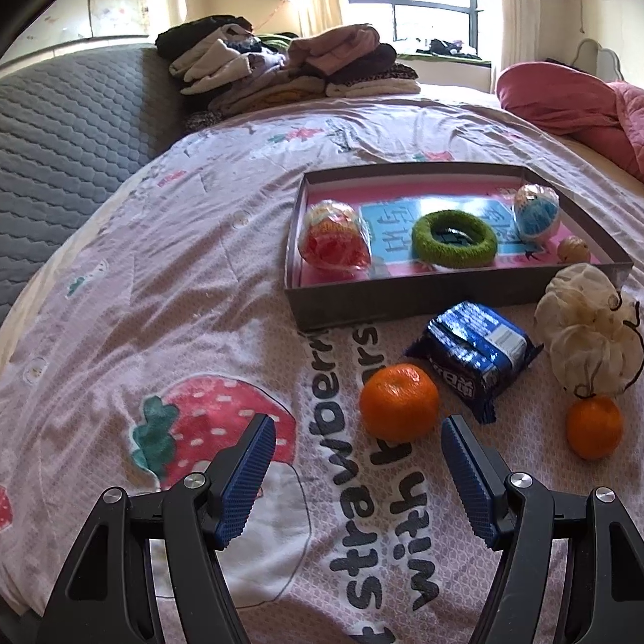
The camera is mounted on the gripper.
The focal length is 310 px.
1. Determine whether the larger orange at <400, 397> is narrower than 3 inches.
Yes.
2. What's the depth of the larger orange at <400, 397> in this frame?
Around 5.5 inches.
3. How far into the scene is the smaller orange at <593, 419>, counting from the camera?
Around 5.0 inches.
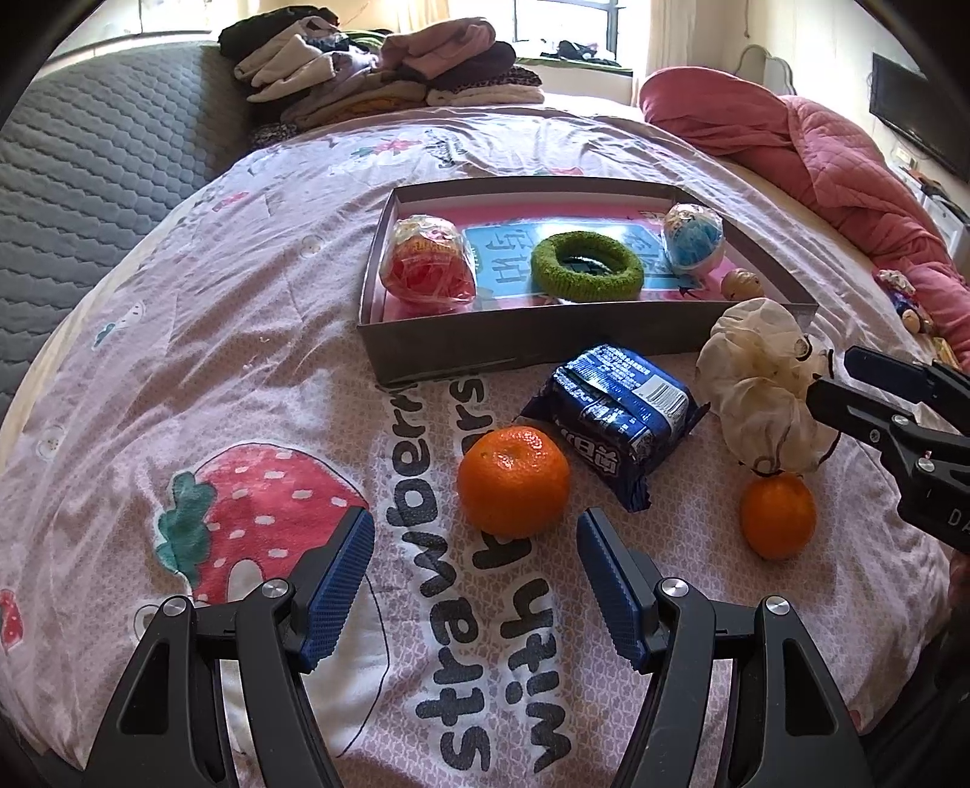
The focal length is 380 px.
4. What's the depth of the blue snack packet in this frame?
Around 5.2 inches.
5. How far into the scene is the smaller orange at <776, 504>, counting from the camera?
Around 4.4 inches.
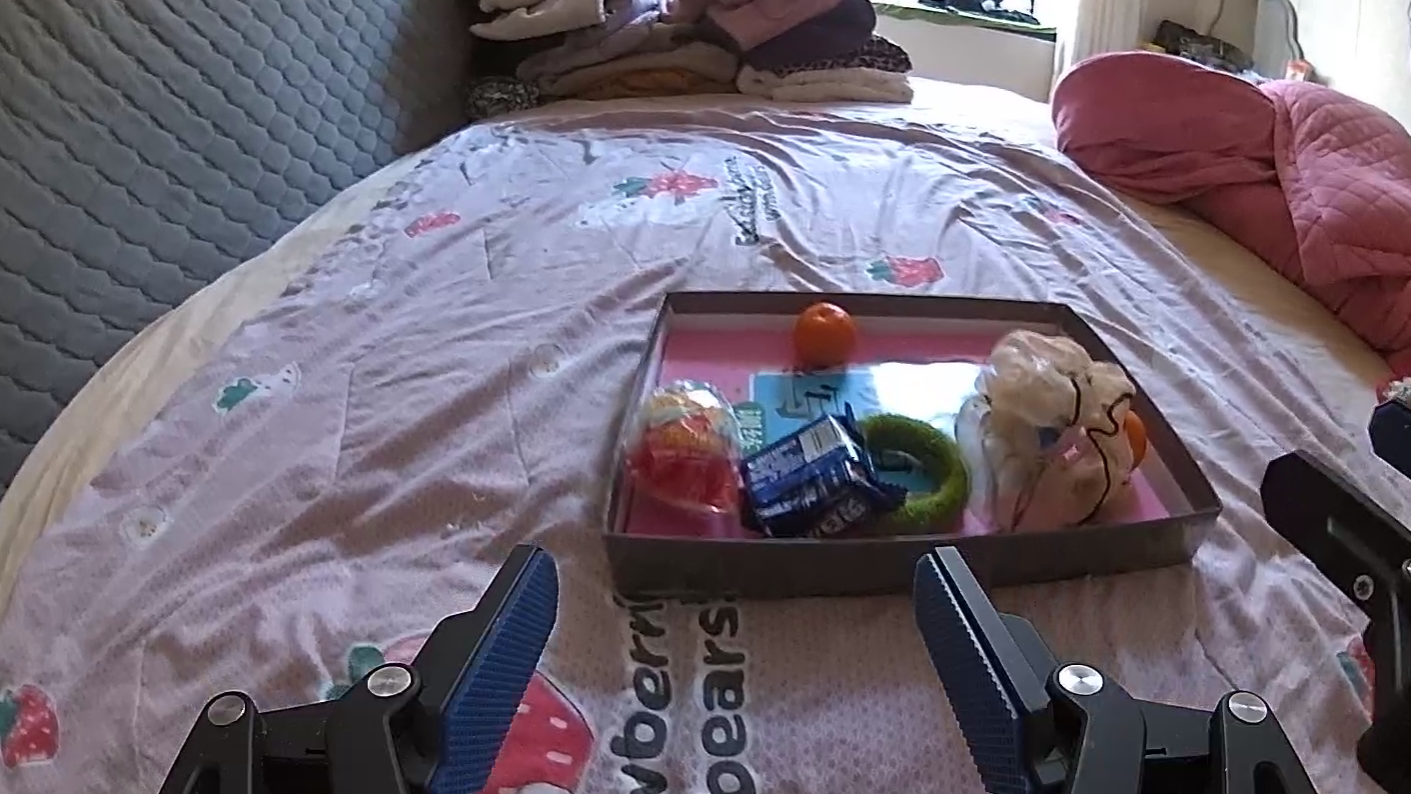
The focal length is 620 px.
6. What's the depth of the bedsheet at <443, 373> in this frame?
Around 15.0 inches.
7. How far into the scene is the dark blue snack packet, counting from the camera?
Around 10.0 inches.
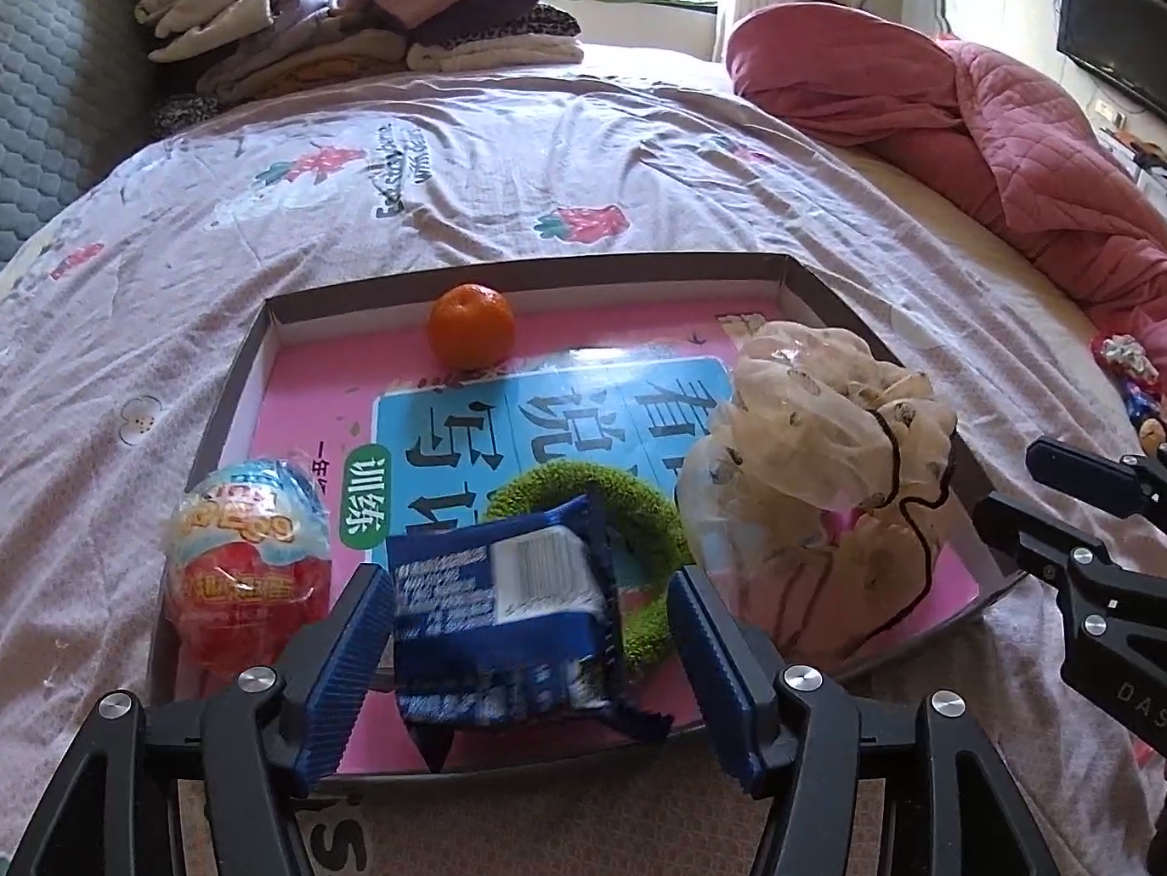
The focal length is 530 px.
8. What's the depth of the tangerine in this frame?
Around 9.0 inches.
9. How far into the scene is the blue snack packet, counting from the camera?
Around 4.5 inches.
